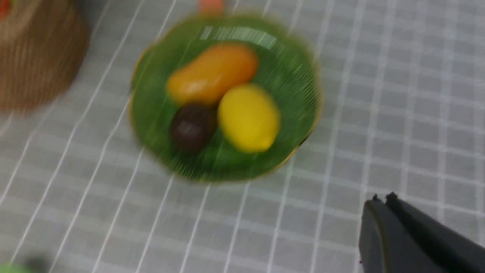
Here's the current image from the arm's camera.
In terms of width, is the lemon larger than 10 cm?
Options: Yes | No
Answer:
No
the move from the basket near [44, 40] to the lemon near [248, 112] in camera left/right, up/down, forward/back?
Options: left by 24.6 cm, then down by 8.8 cm, then back by 1.3 cm | right by 24.6 cm, then up by 8.8 cm, then back by 1.3 cm | right by 24.6 cm, then down by 8.8 cm, then back by 1.3 cm | left by 24.6 cm, then up by 8.8 cm, then back by 1.3 cm
Answer:
right by 24.6 cm, then down by 8.8 cm, then back by 1.3 cm
